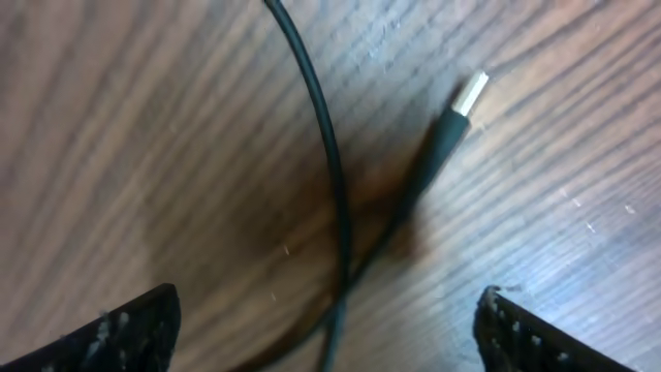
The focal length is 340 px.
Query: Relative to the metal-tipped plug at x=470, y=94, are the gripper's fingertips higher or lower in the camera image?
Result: Lower
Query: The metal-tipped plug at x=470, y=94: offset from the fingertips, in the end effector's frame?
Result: 4.5 centimetres right, then 5.1 centimetres up, then 3.9 centimetres forward
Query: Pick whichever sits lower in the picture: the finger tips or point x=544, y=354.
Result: Point x=544, y=354
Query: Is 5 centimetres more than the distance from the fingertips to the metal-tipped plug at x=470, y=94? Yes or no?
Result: No
